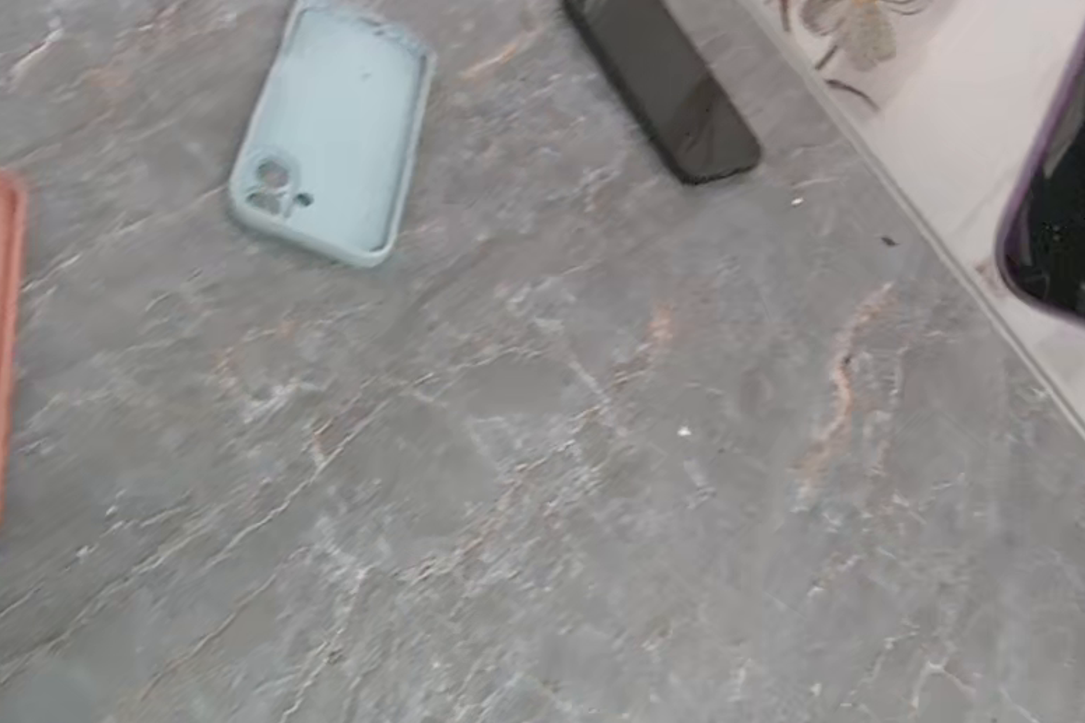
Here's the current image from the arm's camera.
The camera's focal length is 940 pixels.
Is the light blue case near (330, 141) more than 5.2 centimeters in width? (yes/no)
yes
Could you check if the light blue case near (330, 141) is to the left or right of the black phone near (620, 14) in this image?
left
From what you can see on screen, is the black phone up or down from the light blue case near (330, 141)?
up
